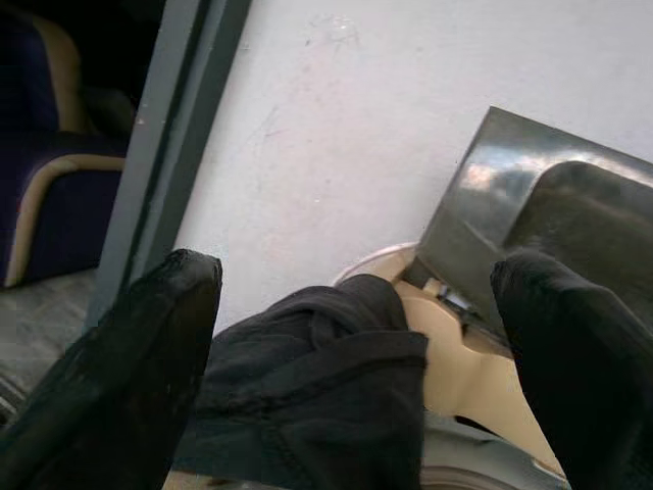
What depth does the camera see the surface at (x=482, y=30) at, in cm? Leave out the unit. 47
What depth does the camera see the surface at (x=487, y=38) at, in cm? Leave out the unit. 47
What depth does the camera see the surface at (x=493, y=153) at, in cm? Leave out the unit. 33
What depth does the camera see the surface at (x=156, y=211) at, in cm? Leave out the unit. 61
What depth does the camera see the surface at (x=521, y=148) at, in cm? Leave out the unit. 32
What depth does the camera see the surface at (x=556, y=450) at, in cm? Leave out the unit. 8
